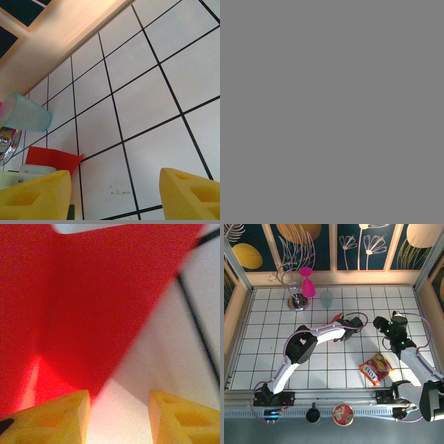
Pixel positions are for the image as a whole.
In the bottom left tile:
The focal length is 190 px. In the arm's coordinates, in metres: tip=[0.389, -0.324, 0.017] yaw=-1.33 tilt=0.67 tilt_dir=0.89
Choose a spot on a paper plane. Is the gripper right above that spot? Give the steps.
Paper plane: pixel (84, 301)
Where the gripper would land: (126, 394)
Offset right in the picture ≈ -0.029 m
Offset up in the picture ≈ 0.053 m
Picture right, in the arm's axes = (cos(yaw), sin(yaw)) = (cos(-1.33), sin(-1.33)) = (0.238, -0.971)
Picture up, in the arm's axes = (-sin(yaw), cos(yaw)) = (0.971, 0.238)
Move = offset right × picture right + offset up × picture up = -0.029 × (0.238, -0.971) + 0.053 × (0.971, 0.238) = (0.045, 0.041) m
Target = tip + move = (0.389, -0.324) + (0.045, 0.041) = (0.434, -0.283) m
Length of the move = √(0.045² + 0.041²) = 0.061 m
Lined up (within 0.02 m)? 0.061 ≥ 0.02, so no
